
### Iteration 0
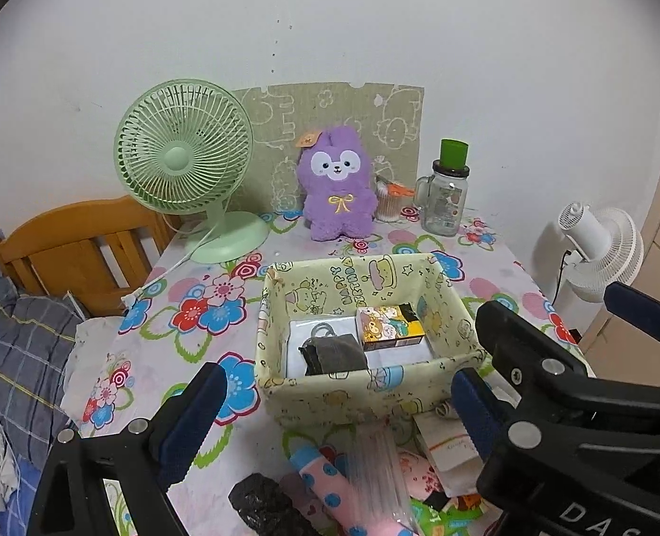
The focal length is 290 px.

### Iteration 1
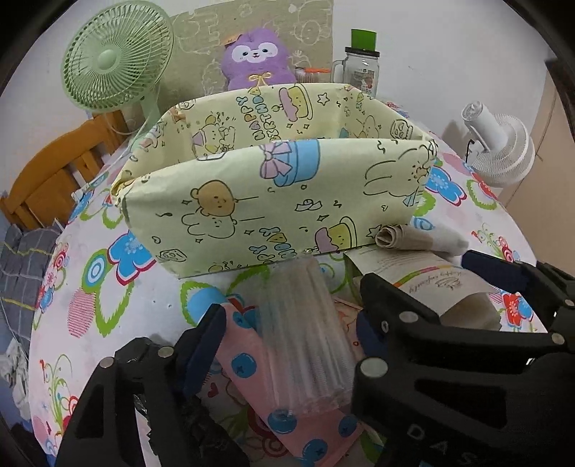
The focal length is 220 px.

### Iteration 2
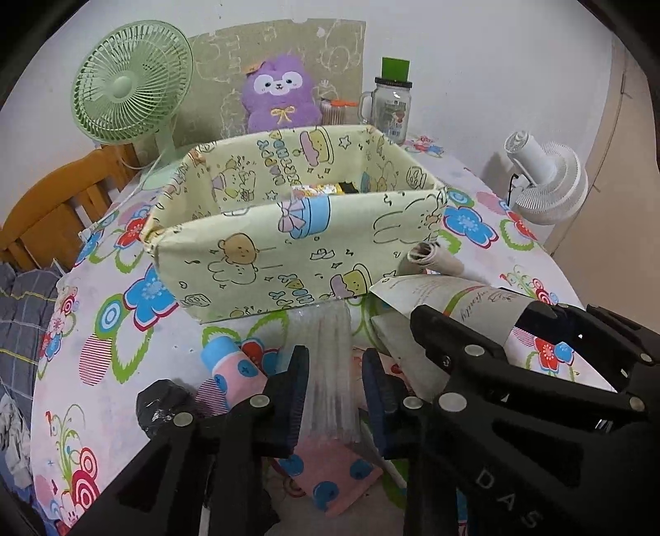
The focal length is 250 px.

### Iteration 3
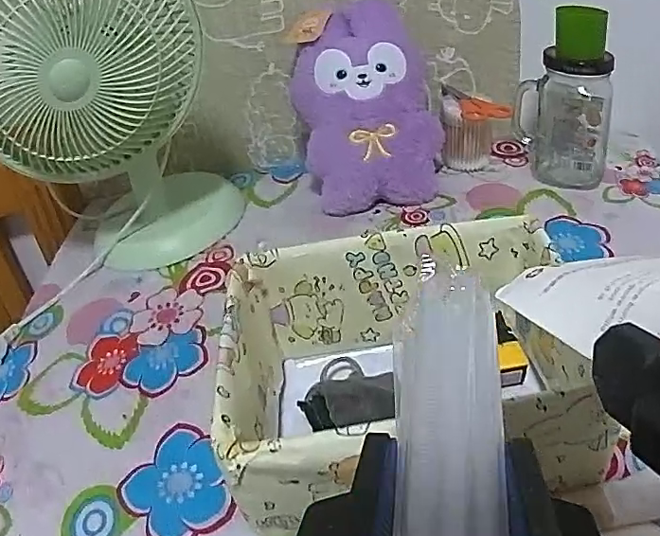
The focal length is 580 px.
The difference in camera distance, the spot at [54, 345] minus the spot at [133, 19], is 8.5 cm.
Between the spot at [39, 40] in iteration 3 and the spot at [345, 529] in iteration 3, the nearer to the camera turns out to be the spot at [345, 529] in iteration 3.
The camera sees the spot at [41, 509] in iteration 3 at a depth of 34.5 cm.
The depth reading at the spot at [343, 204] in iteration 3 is 57.6 cm.
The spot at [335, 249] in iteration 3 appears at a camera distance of 36.3 cm.
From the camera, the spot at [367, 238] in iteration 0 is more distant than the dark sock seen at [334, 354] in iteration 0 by 26.1 cm.
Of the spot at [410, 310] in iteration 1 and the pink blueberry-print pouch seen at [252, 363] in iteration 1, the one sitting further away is the pink blueberry-print pouch seen at [252, 363] in iteration 1.
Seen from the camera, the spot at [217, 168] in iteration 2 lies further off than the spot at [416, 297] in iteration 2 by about 9.0 cm.
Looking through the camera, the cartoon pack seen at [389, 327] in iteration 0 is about 32.5 cm away.
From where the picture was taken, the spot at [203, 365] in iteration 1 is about 7.8 cm away.
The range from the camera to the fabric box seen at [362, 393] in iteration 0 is 21.3 cm.
